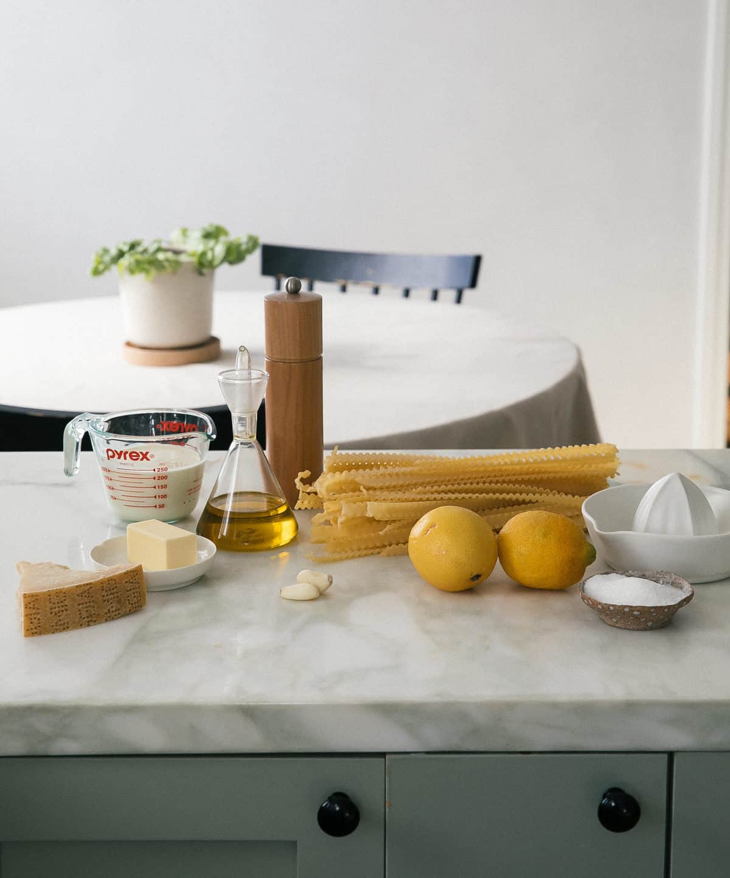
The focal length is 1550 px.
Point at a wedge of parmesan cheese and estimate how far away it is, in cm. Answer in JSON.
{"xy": [76, 596], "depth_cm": 112.4}
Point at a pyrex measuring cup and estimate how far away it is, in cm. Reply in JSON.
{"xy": [144, 458], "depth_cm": 129.9}
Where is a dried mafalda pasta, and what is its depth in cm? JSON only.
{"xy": [434, 482], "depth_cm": 125.8}
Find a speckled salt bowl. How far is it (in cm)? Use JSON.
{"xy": [636, 611], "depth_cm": 110.9}
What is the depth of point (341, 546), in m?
1.249
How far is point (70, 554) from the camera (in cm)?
125.7
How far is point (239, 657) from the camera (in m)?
1.087
